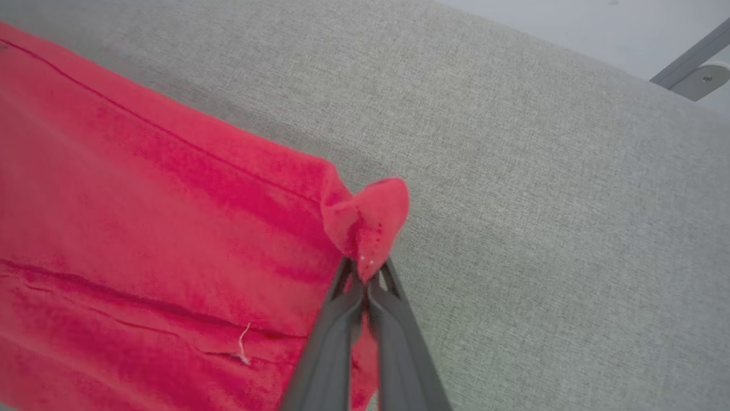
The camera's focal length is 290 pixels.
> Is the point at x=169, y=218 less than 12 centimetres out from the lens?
No
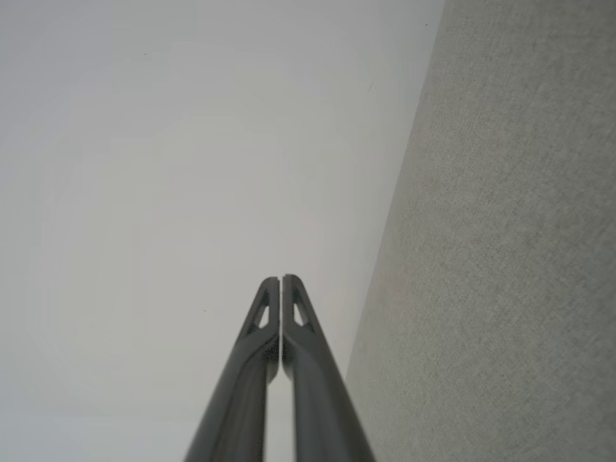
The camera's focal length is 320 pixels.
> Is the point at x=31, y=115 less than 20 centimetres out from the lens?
No
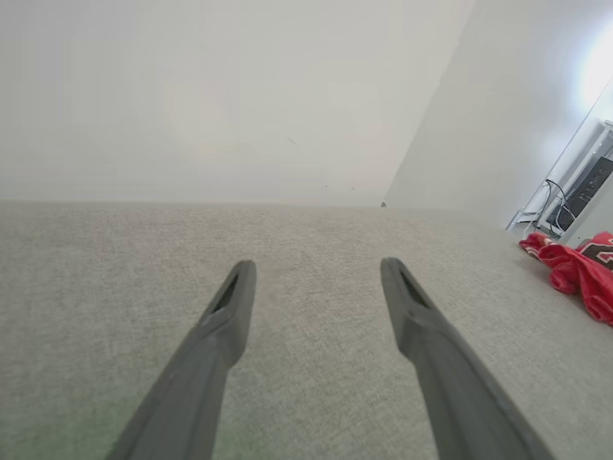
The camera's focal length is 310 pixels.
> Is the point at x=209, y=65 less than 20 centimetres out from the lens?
No
